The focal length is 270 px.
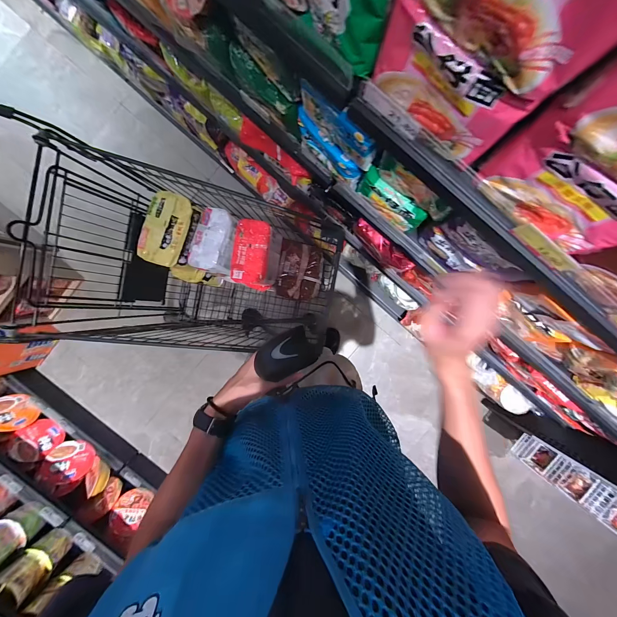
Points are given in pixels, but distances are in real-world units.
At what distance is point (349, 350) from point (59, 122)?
180.6 centimetres

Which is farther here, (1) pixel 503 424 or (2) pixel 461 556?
(1) pixel 503 424

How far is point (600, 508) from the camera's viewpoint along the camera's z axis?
0.823m

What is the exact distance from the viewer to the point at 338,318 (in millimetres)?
1457

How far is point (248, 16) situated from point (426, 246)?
0.547m

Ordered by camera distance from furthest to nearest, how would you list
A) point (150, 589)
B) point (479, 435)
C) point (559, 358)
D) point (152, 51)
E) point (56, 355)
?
1. point (56, 355)
2. point (152, 51)
3. point (559, 358)
4. point (479, 435)
5. point (150, 589)

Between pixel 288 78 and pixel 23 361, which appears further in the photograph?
pixel 23 361

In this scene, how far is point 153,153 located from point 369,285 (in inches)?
52.70

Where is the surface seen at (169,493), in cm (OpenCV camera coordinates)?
(-20.0, 26.6, 38.7)

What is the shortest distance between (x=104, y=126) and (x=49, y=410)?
1434 millimetres

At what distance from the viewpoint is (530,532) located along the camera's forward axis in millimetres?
1469

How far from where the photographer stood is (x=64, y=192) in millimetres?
626

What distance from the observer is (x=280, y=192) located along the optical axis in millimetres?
1068

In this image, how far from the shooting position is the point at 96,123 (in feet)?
4.367

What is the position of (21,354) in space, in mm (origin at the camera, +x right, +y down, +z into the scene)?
(-1360, 216, 1275)

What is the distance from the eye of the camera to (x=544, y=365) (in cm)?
70.2

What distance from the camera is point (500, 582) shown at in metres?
0.197

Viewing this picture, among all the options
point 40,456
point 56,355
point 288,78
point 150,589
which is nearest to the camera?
point 150,589

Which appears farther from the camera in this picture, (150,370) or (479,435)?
(150,370)

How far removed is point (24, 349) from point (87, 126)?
44.37 inches

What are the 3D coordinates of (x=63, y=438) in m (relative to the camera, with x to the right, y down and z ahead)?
(-1.175, 0.625, 1.289)

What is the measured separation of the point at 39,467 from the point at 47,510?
239 millimetres

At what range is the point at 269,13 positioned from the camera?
383 millimetres
